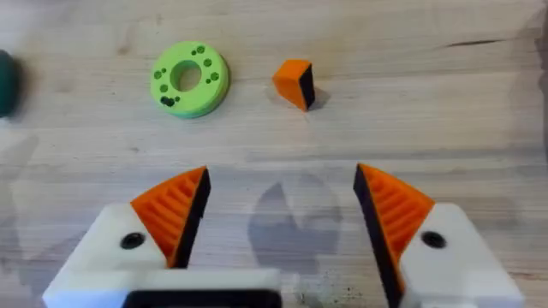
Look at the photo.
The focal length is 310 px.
### How far from the camera would you say the spot at pixel <353, 292> is (m)? A rough figure will do. Leave out the unit.
0.30

### Of the spot at pixel <454, 55> and the spot at pixel <85, 42>, which one is farther from the camera?
spot at pixel <85, 42>

### farther from camera: the spot at pixel <100, 100> or the spot at pixel <516, 195>?
spot at pixel <100, 100>

### How far into the scene is the spot at pixel <292, 220>, counting from the camera (m)? A rough figure will do. Leave out the unit.
0.32

### Can you tell how far the spot at pixel <325, 181> is from the camera (m)? A rough figure will do. Leave out the unit.
0.33

